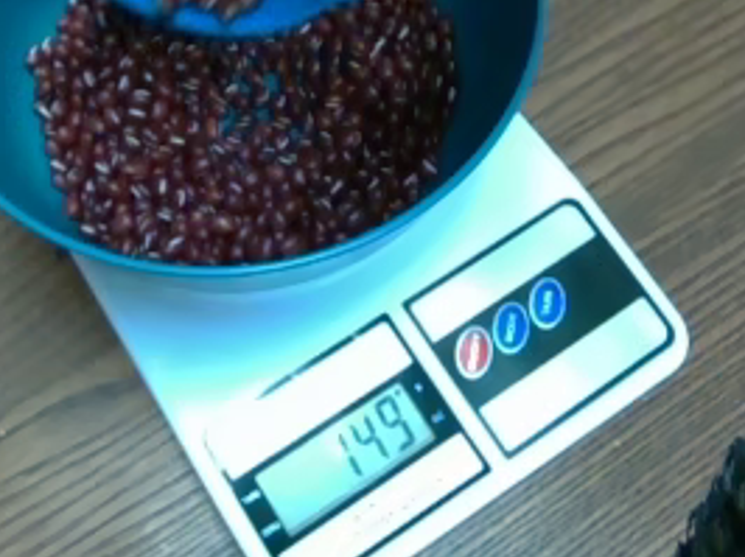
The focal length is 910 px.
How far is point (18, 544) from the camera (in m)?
0.279
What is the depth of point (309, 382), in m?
0.277
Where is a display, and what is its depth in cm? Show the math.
Pixel: (376, 438)
Edges: (273, 506), (417, 410)
Apparent size = sqrt((417 - 273)^2 + (506 - 410)^2) = 173 px
Real size: about 5.1 cm
Depth = focal length * real size / apparent size = 910 * 5.1 / 173 = 26.8 cm
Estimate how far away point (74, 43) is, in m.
0.293
